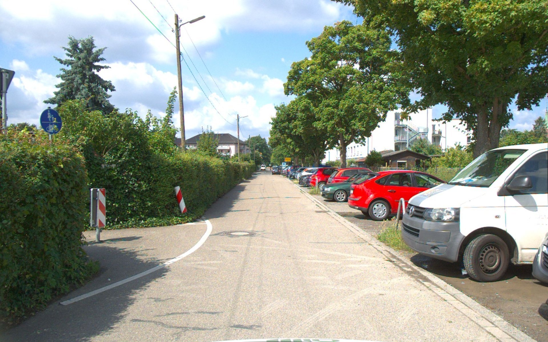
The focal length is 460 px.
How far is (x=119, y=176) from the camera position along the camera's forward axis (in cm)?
1161

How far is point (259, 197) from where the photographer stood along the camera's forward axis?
23.5m

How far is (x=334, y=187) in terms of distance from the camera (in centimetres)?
2124

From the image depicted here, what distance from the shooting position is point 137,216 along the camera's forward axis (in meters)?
11.8

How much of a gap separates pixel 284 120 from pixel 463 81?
31006 millimetres

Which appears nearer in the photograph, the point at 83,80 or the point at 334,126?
the point at 334,126

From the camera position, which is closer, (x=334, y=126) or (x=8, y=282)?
(x=8, y=282)

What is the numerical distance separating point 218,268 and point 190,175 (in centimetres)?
735

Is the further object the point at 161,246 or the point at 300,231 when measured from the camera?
the point at 300,231

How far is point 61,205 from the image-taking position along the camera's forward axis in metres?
5.43

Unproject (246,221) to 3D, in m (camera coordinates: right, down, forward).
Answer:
(-0.92, 1.46, 13.24)

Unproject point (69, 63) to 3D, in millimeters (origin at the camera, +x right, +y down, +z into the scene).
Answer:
(-19224, -9196, 42324)

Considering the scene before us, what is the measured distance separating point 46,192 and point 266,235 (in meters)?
5.89

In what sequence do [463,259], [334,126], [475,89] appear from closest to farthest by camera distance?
[463,259] → [475,89] → [334,126]

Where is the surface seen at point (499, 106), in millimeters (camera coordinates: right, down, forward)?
(4354, -1153, 9057)

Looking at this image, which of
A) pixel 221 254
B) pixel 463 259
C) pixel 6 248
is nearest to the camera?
pixel 6 248

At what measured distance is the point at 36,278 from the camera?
17.3ft

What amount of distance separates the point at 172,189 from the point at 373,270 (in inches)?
292

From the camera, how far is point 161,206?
41.0ft

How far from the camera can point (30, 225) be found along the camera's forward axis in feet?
16.4

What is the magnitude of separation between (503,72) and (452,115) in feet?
5.78

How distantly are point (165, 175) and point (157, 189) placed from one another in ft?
1.39

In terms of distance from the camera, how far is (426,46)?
27.2 feet
